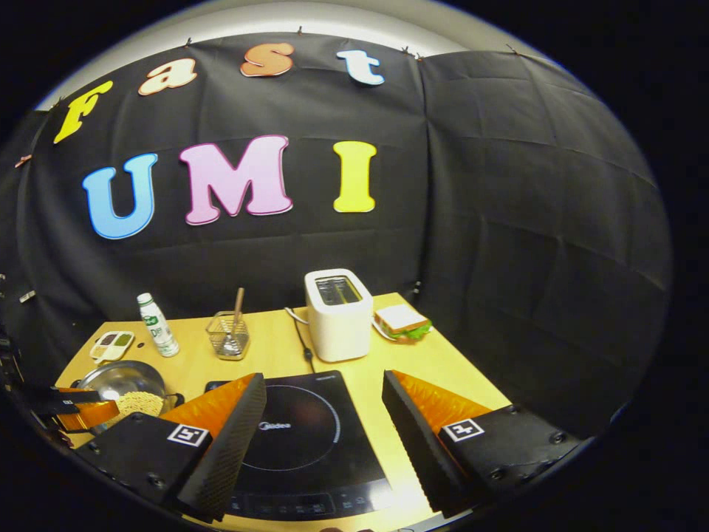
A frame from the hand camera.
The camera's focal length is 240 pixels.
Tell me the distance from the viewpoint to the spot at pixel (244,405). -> approximately 3.5 inches
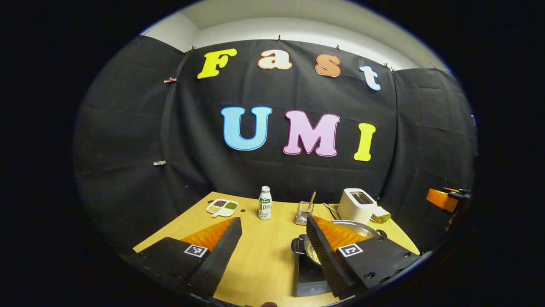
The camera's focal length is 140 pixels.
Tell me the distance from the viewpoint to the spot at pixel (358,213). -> approximately 17.7 inches
